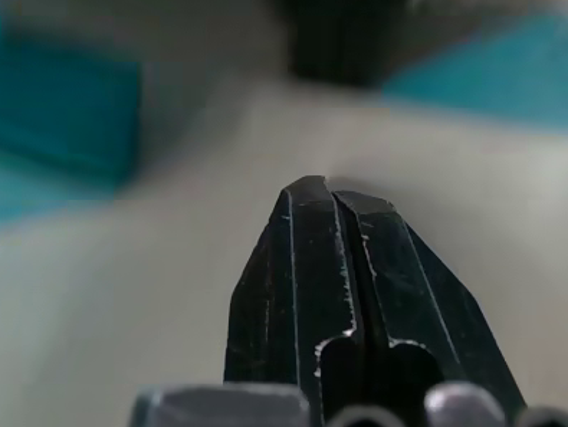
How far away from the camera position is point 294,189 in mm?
85

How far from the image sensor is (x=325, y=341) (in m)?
0.06

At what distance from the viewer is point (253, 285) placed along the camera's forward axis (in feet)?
0.23

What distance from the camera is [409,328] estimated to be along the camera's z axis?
62mm

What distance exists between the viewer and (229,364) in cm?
6.1

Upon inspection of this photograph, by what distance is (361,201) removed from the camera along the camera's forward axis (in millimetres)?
83

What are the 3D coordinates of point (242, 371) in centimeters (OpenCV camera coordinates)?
(-0.4, 1.6, 6.0)

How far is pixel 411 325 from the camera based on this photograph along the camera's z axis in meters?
0.06

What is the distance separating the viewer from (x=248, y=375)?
0.06 m

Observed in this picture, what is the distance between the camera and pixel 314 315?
63 millimetres
